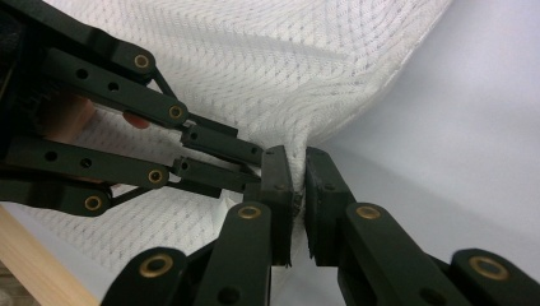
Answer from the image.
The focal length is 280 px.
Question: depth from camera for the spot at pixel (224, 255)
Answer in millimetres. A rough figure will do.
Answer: 55 mm

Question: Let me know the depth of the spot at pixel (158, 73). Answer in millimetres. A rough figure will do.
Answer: 122 mm

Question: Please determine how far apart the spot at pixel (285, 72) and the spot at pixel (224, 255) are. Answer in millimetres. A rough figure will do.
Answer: 115 mm

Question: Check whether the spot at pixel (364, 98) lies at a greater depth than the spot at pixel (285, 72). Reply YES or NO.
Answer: NO

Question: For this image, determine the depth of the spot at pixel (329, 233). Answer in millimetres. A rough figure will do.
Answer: 76 mm

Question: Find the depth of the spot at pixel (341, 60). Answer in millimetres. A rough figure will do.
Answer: 133 mm

